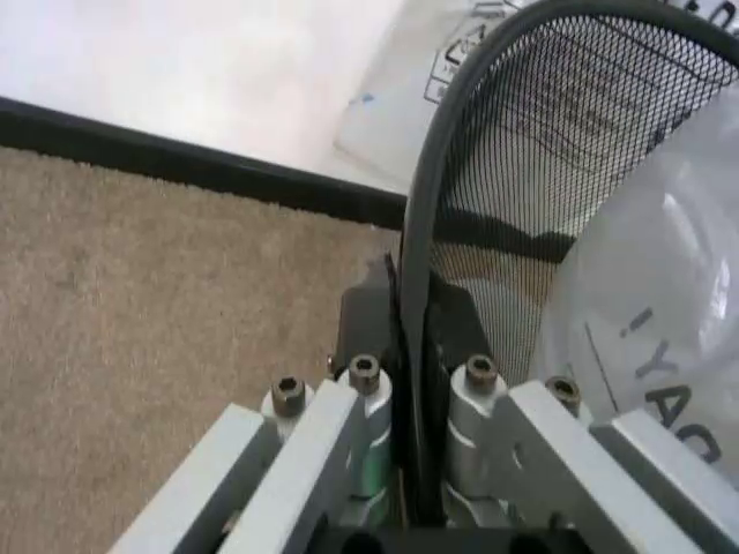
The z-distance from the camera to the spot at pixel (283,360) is 40.3 cm.
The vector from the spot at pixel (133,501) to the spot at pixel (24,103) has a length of 29.6 cm.
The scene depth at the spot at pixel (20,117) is 35.8 cm.
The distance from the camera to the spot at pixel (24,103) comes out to 35.0 cm.
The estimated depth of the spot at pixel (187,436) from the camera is 35.5 cm.
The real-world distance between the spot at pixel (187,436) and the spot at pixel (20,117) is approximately 28.2 cm.
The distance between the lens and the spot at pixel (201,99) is 36.7 cm.
